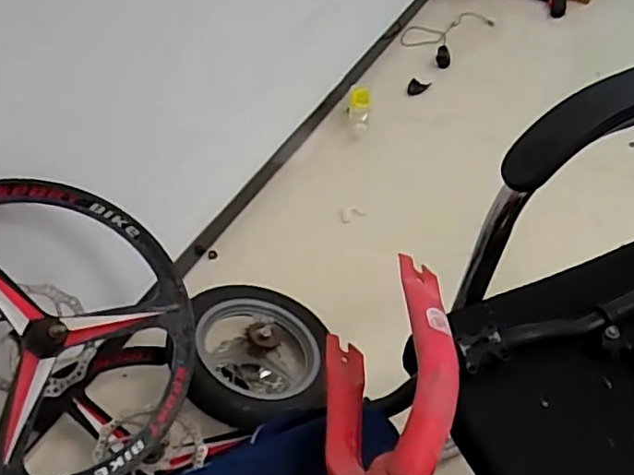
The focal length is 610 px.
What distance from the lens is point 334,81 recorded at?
1.668m

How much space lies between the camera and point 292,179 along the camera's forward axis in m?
1.452

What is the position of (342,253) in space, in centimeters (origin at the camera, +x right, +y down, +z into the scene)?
(5.9, 3.7, 137.1)

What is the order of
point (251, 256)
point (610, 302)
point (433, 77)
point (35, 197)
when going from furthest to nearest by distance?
point (433, 77)
point (251, 256)
point (35, 197)
point (610, 302)

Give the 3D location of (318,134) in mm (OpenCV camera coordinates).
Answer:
(7, -265, 1624)

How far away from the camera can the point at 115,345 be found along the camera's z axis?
3.422 feet

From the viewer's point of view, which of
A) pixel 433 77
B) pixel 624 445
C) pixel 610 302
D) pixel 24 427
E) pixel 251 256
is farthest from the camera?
pixel 433 77

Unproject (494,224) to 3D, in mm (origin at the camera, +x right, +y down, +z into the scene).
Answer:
(169, -12, 579)

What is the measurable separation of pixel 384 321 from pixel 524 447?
2.672 ft

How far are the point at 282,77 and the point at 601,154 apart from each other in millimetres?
738

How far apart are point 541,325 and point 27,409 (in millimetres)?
639

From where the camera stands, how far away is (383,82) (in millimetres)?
1770

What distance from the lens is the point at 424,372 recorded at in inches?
13.76

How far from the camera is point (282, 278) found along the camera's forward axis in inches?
53.91

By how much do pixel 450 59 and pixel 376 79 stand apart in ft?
0.727

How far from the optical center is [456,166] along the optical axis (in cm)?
135.9

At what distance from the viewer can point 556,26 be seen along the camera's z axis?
6.256 feet

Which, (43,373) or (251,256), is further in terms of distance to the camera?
(251,256)

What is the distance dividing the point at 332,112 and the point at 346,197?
0.361 meters

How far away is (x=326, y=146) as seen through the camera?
1559 mm

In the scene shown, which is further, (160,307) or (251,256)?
(251,256)

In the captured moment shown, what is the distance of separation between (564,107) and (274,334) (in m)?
0.664

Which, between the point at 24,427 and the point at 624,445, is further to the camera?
the point at 24,427
